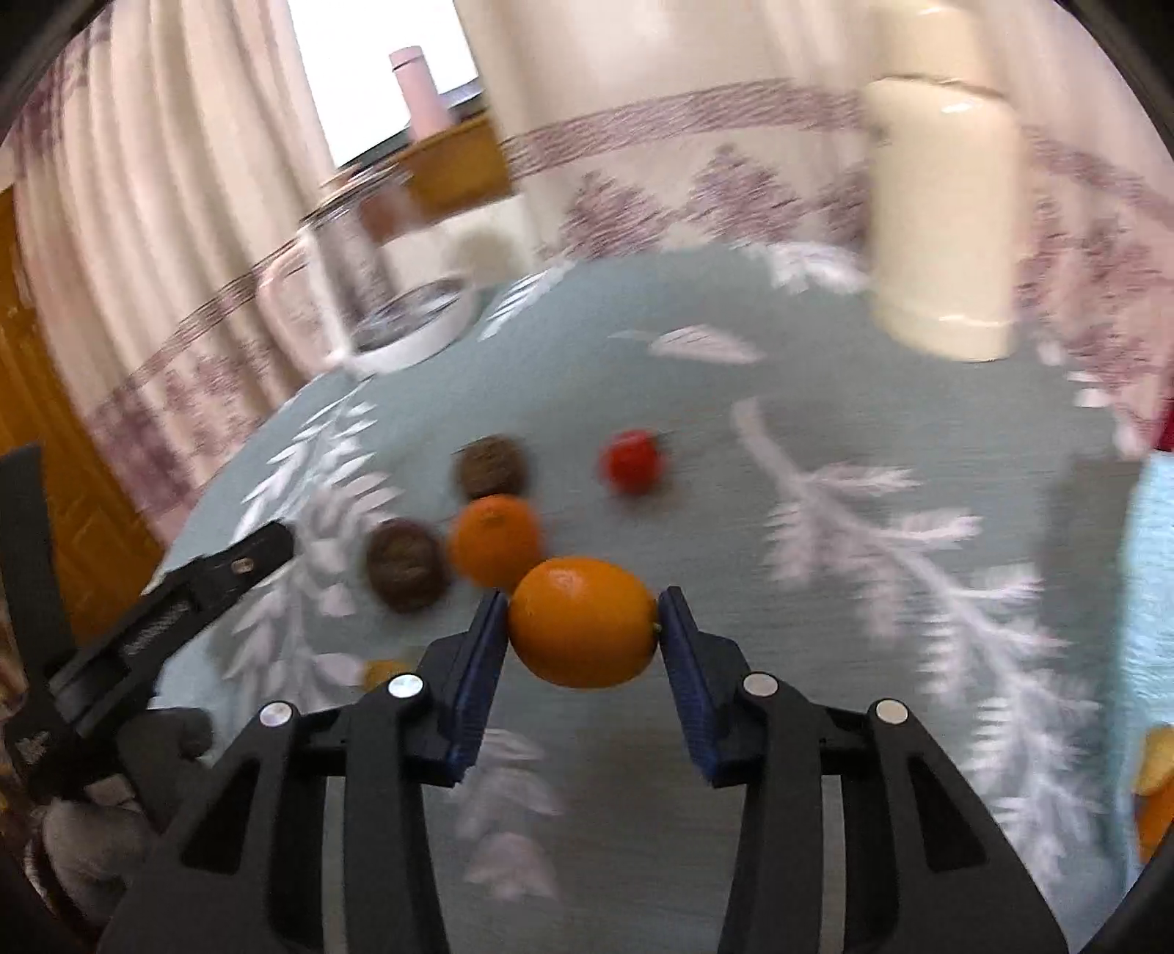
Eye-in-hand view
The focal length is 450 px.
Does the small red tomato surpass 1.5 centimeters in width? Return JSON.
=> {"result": true}
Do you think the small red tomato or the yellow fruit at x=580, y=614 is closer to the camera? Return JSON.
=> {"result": "yellow fruit"}
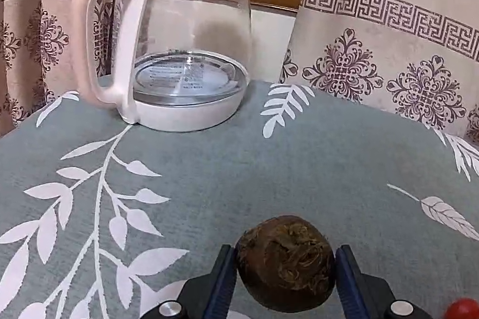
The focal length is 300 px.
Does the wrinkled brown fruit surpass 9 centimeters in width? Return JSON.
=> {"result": false}
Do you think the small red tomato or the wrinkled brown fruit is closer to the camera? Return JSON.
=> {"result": "wrinkled brown fruit"}
